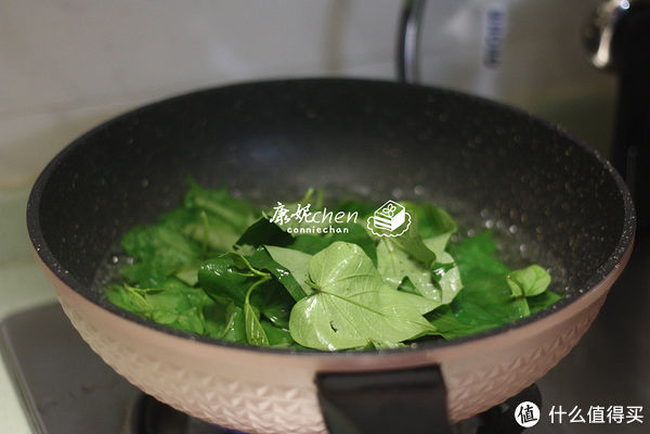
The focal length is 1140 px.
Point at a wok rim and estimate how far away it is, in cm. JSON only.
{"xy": [559, 307], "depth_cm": 51.5}
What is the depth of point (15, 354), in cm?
69.8
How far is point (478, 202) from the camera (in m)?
0.736
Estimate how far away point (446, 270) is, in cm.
63.3
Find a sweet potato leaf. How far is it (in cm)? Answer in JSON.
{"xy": [352, 304], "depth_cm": 57.0}
